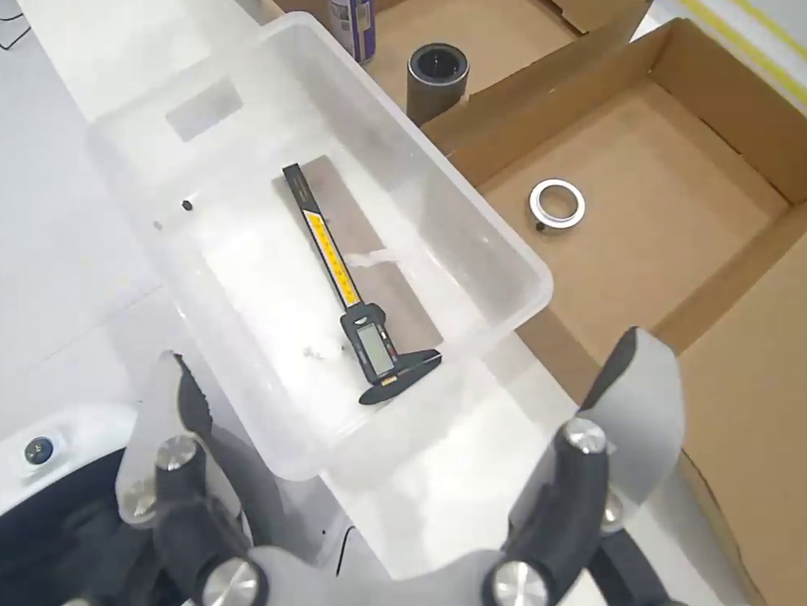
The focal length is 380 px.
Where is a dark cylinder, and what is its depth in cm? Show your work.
Position in the image: (438, 69)
Endpoints: (407, 83), (466, 85)
Apparent size = sqrt((466 - 407)^2 + (85 - 83)^2) = 59 px
Real size ≈ 4.8 cm
Distance = focal length * real size / apparent size = 380 * 4.8 / 59 = 30.9 cm
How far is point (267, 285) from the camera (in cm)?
33.0
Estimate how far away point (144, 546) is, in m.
0.08
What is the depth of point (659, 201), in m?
0.35
